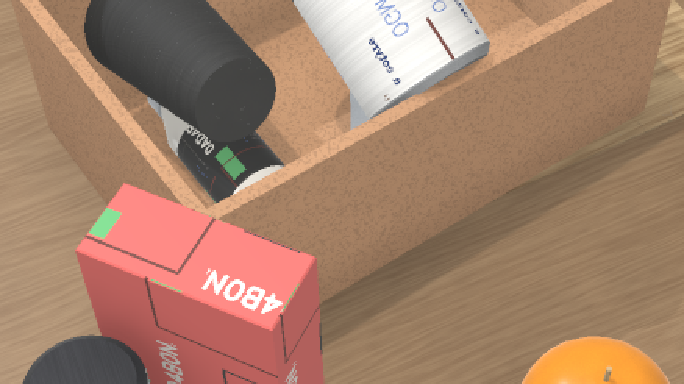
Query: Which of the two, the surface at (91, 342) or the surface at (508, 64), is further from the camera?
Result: the surface at (508, 64)
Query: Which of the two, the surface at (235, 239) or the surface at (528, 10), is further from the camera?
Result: the surface at (528, 10)
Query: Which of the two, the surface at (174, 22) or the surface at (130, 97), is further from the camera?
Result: the surface at (130, 97)
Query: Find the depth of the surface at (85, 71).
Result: roughly 68.3cm
